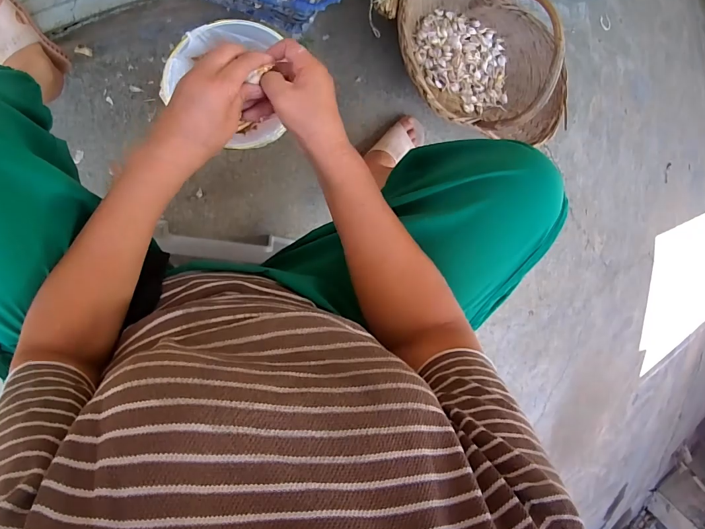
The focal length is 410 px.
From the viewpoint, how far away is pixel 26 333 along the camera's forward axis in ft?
0.84

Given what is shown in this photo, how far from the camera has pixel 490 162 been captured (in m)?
0.42

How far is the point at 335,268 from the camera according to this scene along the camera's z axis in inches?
18.14

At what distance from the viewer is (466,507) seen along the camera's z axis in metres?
0.20

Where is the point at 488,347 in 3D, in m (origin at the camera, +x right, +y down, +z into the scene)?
(0.395, 0.234, 1.115)

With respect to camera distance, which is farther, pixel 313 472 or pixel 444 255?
pixel 444 255

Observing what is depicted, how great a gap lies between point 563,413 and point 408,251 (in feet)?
5.13

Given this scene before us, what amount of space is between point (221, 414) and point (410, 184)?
36.2 centimetres

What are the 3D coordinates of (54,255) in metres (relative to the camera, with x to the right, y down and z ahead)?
(-0.260, -0.009, 0.289)

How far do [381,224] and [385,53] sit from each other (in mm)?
587

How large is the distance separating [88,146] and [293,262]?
527 mm

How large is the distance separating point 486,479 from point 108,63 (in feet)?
2.81

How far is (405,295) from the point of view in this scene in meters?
0.38

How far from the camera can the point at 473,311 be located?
0.45 metres

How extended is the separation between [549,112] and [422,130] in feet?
1.06

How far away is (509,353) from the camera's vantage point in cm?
116.2

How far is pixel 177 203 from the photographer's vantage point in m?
0.74

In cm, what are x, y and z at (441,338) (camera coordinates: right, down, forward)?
(8.9, 7.2, 39.1)

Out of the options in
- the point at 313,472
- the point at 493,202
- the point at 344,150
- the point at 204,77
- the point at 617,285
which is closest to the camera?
the point at 313,472

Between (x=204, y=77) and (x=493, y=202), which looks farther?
(x=493, y=202)

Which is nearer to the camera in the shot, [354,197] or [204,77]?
[204,77]

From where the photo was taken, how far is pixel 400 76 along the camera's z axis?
82.3 cm

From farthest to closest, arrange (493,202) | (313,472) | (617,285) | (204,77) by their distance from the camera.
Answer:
(617,285) > (493,202) > (204,77) > (313,472)
